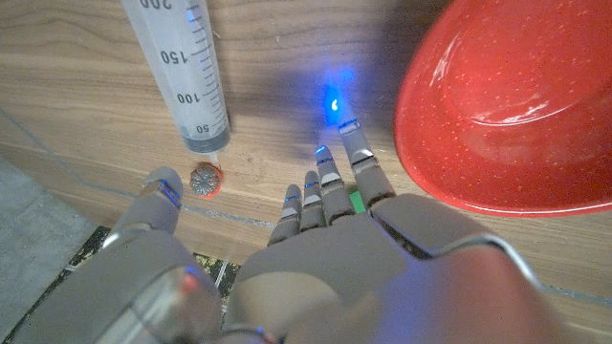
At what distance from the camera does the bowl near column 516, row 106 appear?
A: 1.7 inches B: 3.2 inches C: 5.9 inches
C
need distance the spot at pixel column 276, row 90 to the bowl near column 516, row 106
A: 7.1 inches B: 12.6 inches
A
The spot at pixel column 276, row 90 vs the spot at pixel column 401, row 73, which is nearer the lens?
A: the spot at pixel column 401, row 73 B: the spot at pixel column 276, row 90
A
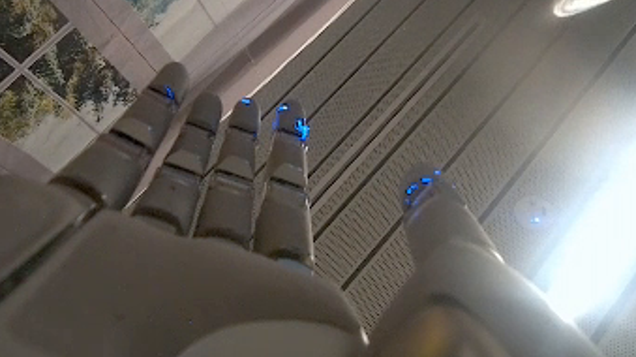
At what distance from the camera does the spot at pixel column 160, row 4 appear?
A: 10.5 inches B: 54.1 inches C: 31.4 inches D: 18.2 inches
C
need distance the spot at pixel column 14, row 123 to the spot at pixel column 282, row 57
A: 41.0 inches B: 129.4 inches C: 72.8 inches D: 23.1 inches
D
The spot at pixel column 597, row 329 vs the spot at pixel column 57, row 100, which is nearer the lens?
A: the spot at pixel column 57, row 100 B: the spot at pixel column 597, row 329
A
